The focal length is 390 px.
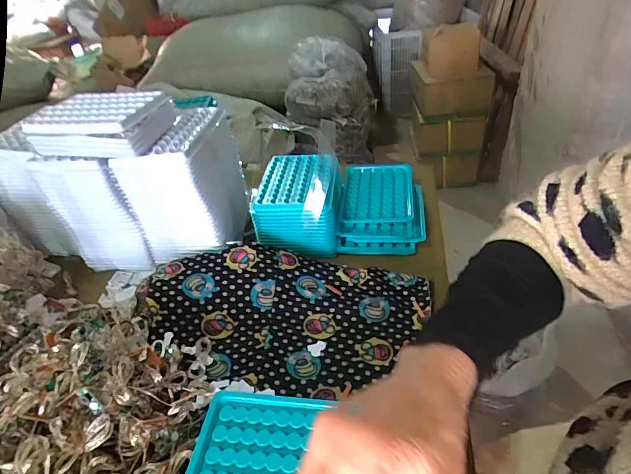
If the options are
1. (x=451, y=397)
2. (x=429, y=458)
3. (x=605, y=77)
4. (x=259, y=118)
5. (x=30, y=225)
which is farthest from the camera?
(x=259, y=118)

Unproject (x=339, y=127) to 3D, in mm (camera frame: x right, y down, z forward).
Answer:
(108, -495, 1757)

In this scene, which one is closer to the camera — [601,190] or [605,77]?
[601,190]

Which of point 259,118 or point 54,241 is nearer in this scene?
point 54,241

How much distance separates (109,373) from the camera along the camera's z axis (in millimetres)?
308

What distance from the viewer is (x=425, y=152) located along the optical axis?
192.6 cm

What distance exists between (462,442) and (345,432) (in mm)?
65

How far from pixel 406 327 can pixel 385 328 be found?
0.070 feet

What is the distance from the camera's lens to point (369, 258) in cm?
47.7

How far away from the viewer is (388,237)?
1.563 ft

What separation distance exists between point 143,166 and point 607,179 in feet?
1.296

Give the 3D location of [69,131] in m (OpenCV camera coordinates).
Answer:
(-0.240, -0.103, 0.378)

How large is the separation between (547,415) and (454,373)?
1076mm

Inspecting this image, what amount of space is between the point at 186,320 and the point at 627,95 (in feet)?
4.078

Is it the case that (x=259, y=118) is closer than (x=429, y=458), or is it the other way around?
(x=429, y=458)

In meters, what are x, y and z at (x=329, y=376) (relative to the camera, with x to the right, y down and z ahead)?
(0.013, 0.125, 0.350)

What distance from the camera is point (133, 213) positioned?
43.3cm

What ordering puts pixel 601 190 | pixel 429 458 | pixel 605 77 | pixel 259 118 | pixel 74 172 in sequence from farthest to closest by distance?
pixel 259 118, pixel 605 77, pixel 74 172, pixel 601 190, pixel 429 458

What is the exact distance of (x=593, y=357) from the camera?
1147mm

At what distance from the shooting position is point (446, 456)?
19.4cm

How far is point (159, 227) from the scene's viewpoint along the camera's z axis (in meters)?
0.443

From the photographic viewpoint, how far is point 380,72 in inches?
100.52

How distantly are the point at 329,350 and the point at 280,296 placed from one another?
80 millimetres
